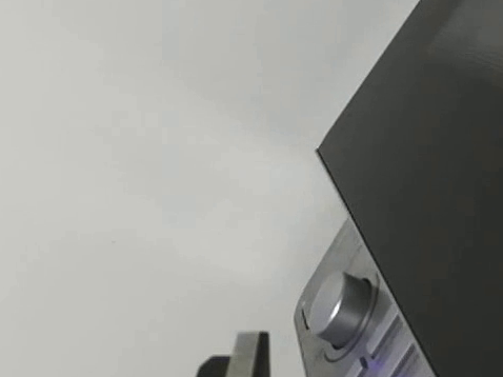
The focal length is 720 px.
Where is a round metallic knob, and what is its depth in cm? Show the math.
Pixel: (342, 303)
Opposite edges: (322, 338), (357, 277)
Apparent span = sqrt((357 - 322)^2 + (338 - 277)^2) = 70 px
True span ≈ 3.0 cm
Depth = focal length * true span / apparent span = 720 * 3.0 / 70 = 30.9 cm
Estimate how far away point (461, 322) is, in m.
0.178
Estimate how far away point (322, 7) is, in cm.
34.8
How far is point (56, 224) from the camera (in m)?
0.371
